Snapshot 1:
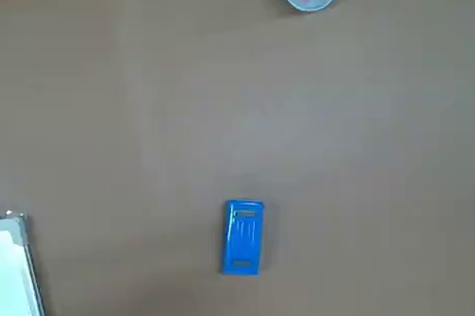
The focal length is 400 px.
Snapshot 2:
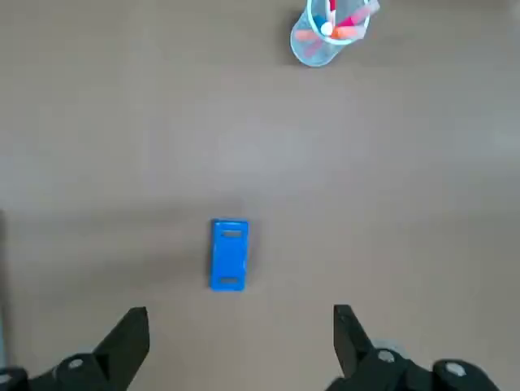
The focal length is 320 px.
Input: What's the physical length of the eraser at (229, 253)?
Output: 11.0 centimeters.
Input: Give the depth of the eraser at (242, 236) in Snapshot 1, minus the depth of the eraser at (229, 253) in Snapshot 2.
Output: 9.4 centimeters.
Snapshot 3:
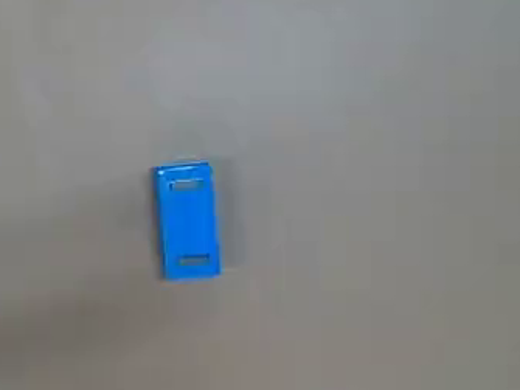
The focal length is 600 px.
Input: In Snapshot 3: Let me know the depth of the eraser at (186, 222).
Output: 55.5 centimeters.
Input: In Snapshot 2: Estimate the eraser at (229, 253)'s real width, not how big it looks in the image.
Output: 5.7 centimeters.
